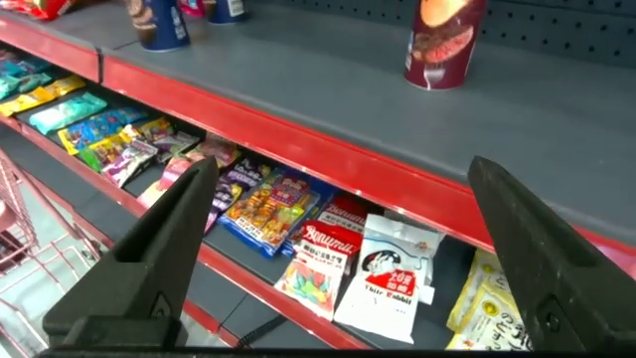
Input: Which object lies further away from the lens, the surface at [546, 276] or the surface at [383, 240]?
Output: the surface at [383, 240]
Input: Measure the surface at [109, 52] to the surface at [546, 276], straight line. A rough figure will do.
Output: approx. 54 centimetres
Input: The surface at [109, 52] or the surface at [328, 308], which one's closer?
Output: the surface at [109, 52]
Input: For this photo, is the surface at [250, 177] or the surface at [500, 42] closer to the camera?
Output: the surface at [500, 42]
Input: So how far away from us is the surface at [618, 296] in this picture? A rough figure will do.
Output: approx. 7 centimetres
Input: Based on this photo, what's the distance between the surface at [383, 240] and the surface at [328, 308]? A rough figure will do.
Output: approx. 17 centimetres
